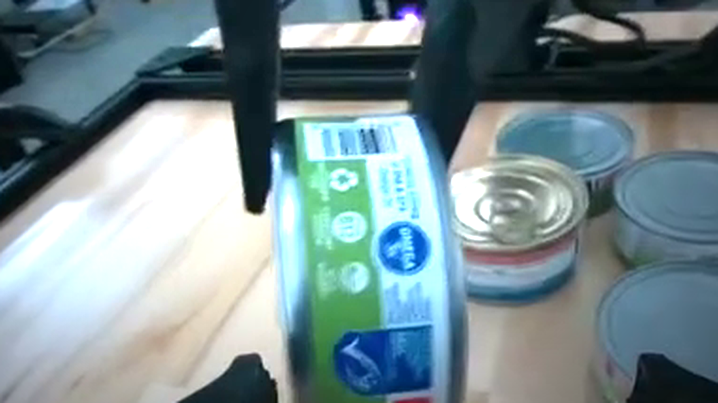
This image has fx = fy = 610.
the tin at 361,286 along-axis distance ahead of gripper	1 cm.
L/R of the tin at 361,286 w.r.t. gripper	Left.
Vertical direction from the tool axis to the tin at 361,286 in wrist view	Up.
